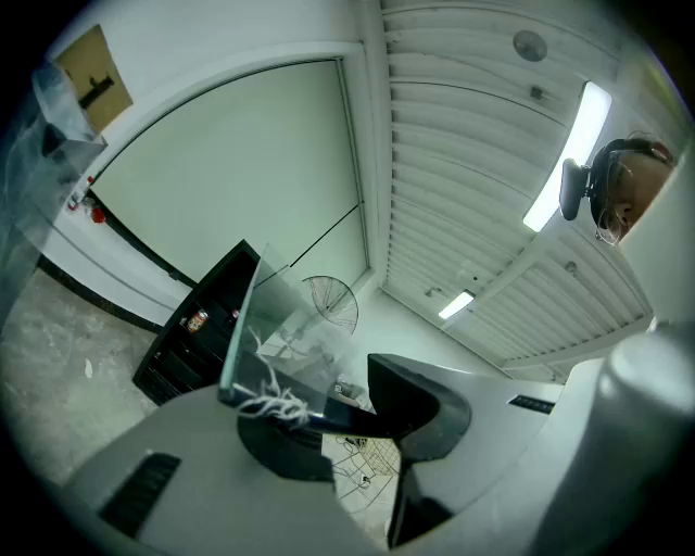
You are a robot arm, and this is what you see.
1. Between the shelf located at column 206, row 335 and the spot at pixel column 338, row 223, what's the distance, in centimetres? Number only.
185.2
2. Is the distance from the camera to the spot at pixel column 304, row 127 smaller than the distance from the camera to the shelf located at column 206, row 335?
No
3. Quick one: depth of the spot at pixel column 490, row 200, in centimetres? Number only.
122.8
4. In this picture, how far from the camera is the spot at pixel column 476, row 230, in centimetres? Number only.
159.1
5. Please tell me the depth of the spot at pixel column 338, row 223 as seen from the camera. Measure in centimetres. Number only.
208.7
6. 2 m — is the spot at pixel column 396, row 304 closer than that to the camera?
No
